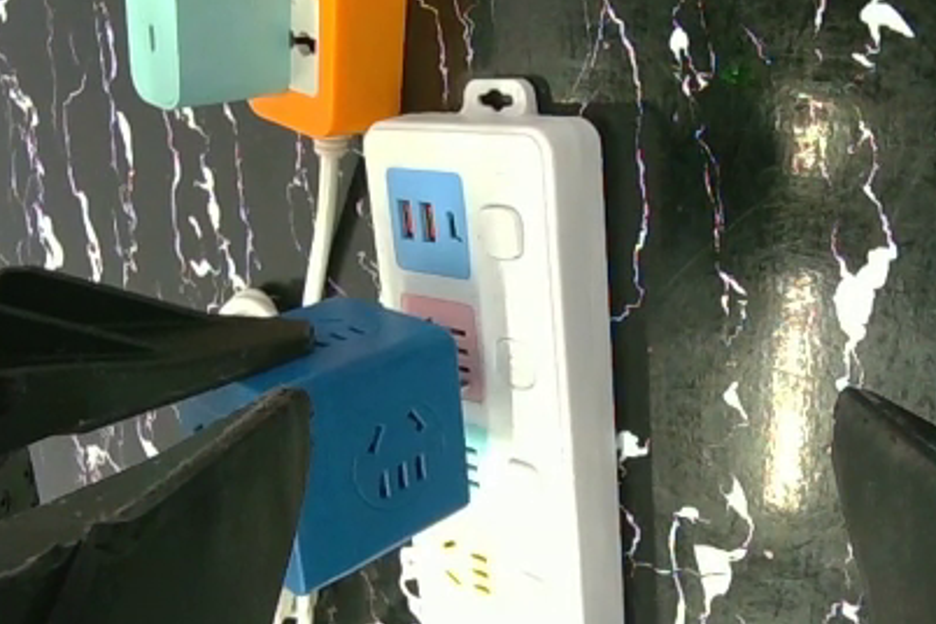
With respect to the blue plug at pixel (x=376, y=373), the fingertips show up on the right side of the frame.
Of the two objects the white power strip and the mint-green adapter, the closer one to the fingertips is the white power strip.
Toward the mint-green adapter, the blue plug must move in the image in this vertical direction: up.
